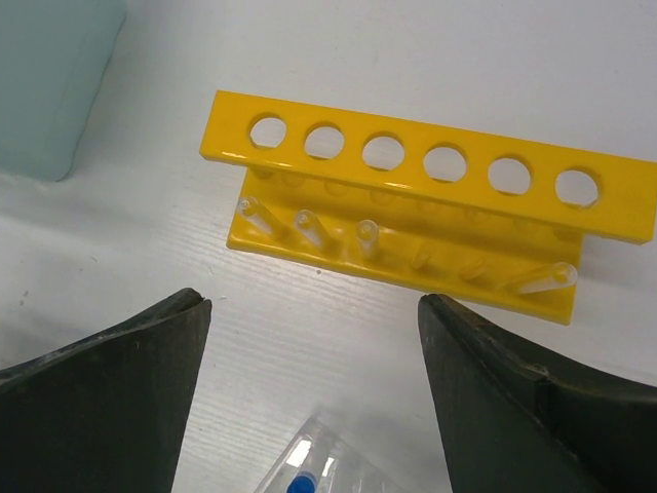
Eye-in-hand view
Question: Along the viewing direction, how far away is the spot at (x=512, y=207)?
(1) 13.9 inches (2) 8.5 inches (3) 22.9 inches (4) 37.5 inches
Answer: 2

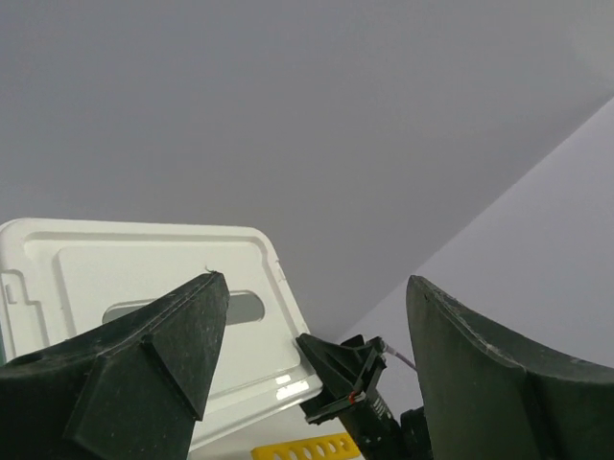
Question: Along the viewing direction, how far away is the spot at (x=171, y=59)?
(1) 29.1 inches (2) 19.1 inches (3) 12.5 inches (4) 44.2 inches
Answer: 2

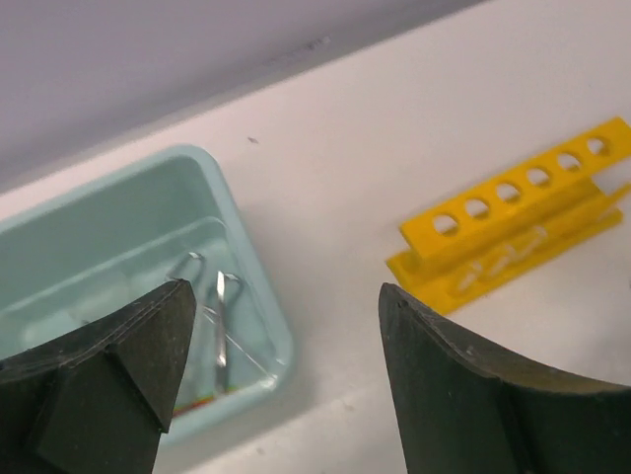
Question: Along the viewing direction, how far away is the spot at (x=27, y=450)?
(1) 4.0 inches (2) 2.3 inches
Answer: 2

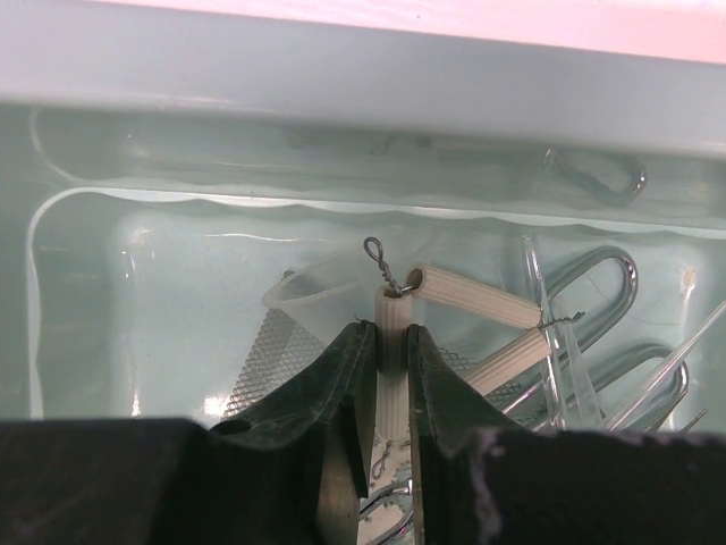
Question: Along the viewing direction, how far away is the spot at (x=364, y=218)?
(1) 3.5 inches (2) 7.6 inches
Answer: 2

